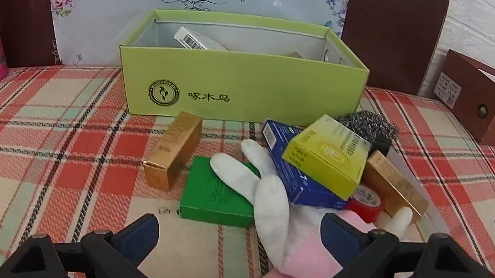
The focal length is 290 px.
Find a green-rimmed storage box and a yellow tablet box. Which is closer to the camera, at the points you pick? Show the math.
Green-rimmed storage box: pixel (258, 85), depth ≈ 30.6 cm
Yellow tablet box: pixel (329, 152), depth ≈ 23.8 cm
Compare the depths: 23.8 < 30.6
Closer: yellow tablet box
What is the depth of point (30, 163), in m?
0.247
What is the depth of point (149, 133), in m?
0.305
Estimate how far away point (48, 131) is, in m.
0.287
